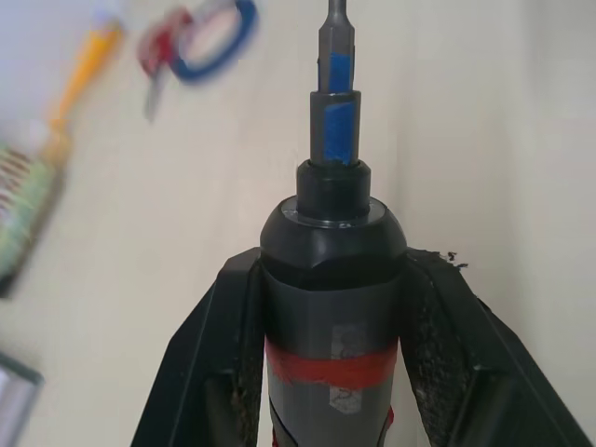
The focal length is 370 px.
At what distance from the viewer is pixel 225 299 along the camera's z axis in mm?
71

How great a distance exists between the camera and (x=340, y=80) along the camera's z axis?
0.238 ft

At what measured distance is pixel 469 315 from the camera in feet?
0.217

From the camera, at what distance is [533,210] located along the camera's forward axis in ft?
0.547

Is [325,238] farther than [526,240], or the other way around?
[526,240]

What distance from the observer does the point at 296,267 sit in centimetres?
7.5

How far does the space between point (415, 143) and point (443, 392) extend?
17.0cm

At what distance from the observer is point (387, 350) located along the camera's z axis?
0.280 feet

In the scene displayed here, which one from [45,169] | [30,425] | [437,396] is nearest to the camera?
[437,396]

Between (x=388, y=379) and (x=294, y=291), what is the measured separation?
1.44 inches

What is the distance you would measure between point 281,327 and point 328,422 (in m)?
0.027

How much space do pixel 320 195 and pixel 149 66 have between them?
19.33 inches

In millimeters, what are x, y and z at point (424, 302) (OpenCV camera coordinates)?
(26, 16, 76)

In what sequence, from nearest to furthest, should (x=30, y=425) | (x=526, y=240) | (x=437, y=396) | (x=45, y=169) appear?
1. (x=437, y=396)
2. (x=526, y=240)
3. (x=30, y=425)
4. (x=45, y=169)

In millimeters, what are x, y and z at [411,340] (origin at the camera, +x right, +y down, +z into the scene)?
(26, 26, 83)

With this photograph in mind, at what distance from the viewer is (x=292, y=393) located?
0.088 m

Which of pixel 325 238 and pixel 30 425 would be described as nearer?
pixel 325 238

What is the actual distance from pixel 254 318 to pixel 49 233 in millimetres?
457

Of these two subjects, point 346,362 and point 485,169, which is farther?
point 485,169

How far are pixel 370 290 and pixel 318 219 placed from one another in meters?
0.018

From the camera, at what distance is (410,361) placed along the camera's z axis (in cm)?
8.4

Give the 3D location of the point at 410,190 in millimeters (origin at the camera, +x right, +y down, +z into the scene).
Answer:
(61, -19, 202)

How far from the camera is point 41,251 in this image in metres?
0.424
